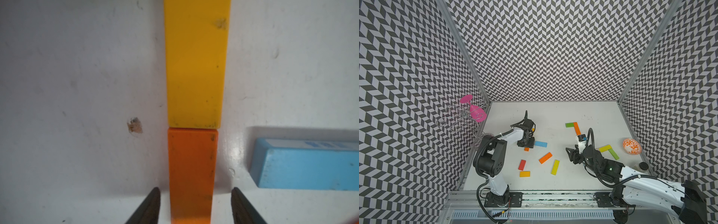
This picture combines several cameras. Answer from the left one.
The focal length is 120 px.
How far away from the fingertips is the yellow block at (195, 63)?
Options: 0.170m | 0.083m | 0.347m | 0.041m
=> 0.083m
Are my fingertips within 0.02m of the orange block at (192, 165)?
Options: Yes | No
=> No
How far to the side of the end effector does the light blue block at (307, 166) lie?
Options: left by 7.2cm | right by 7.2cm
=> right by 7.2cm
